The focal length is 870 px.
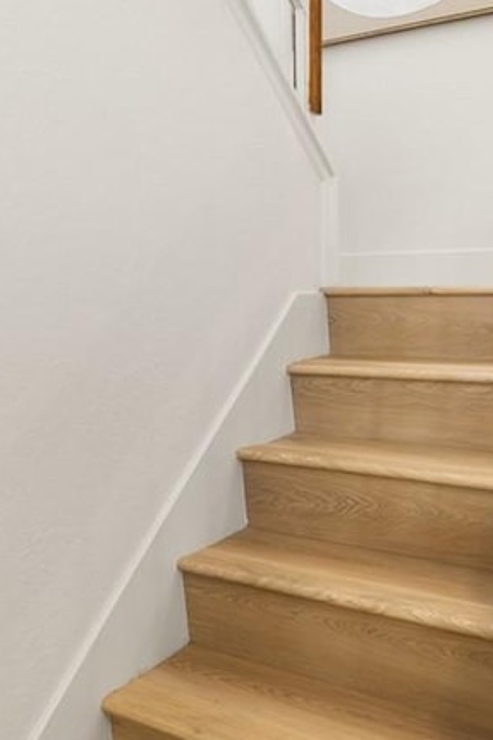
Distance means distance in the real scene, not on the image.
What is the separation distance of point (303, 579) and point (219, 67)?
4.02 ft

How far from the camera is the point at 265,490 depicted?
84.4 inches

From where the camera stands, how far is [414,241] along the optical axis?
10.7 ft

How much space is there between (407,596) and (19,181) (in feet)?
3.45

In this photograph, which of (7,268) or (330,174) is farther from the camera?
(330,174)

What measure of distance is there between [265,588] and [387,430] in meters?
0.57

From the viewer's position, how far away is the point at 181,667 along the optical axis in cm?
190

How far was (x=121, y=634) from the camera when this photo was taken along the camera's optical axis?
180cm

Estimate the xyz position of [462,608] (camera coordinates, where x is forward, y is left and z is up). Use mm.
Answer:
(1659, -381, -416)

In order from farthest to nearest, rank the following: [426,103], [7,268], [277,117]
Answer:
[426,103] → [277,117] → [7,268]

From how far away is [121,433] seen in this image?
1.81m

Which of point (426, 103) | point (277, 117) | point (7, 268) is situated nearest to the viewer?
point (7, 268)

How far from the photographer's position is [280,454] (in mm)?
2110

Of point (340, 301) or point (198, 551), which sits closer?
point (198, 551)

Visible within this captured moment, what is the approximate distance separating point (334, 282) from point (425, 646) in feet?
4.30

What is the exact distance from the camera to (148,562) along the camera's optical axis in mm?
1876

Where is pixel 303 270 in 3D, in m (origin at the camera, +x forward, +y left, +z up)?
(2.56, -0.16, 0.30)

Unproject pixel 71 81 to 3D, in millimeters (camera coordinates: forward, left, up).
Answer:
(1644, 346, 571)

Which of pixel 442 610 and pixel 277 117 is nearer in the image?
pixel 442 610

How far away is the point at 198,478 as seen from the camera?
2030mm

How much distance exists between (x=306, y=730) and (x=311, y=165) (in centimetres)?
161

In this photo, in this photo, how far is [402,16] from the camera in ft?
10.3

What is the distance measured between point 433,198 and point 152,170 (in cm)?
160
